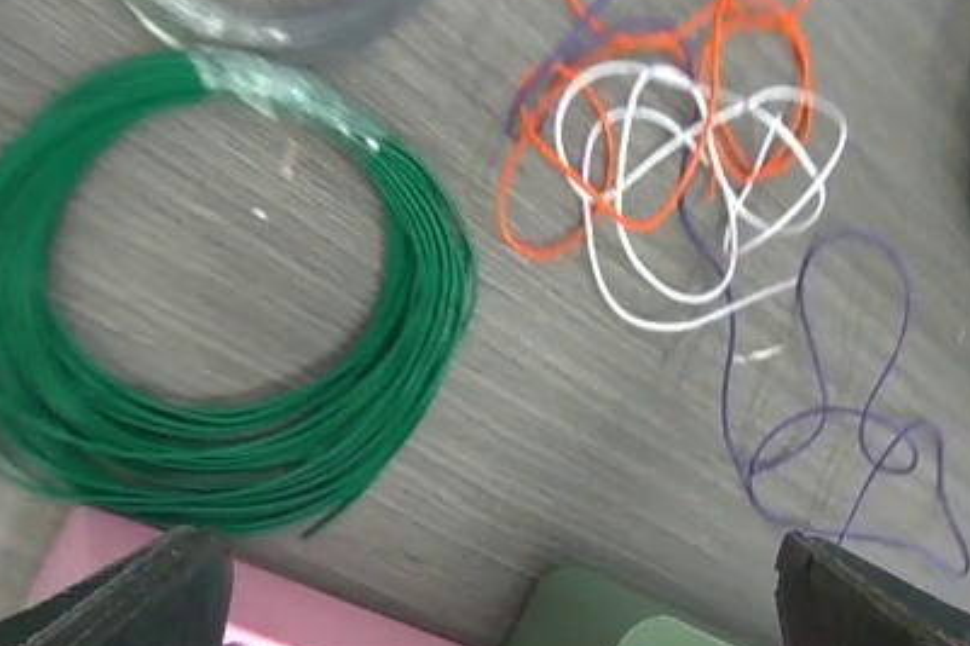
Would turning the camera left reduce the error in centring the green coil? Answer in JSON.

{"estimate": "yes"}

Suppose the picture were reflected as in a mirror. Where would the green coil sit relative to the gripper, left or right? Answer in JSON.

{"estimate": "right"}

